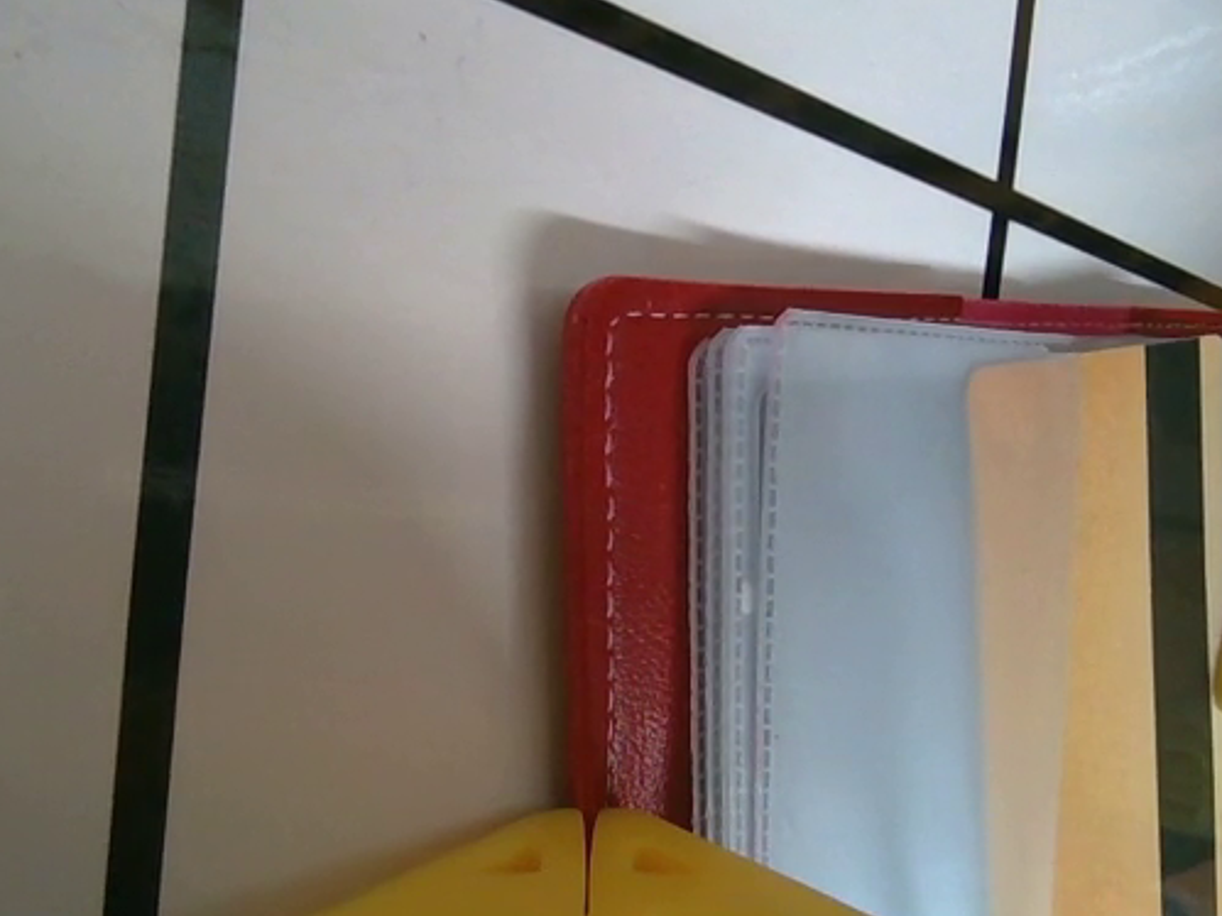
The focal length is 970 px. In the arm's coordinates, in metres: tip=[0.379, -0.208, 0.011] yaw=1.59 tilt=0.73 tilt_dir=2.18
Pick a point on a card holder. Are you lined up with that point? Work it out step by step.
Card holder: pixel (623, 549)
Where the gripper would land if it went straight down: (573, 849)
Error right in the image: about 0.001 m
Error up in the image: about 0.031 m
Image right, in the arm's axes = (cos(yaw), sin(yaw)) = (cos(1.59), sin(1.59)) = (-0.019, 1.000)
Image up, in the arm's axes = (-sin(yaw), cos(yaw)) = (-1.000, -0.019)
Move = error right * image right + error up * image up = 0.001 * (-0.019, 1.000) + 0.031 * (-1.000, -0.019) = (-0.031, 0.000) m
Target = tip + move = (0.379, -0.208) + (-0.031, 0.000) = (0.348, -0.208) m
Distance to move = sqrt((-0.031)^2 + 0.000^2) = 0.031 m
Lined up (within 0.02 m)? 0.031 >= 0.02, so no
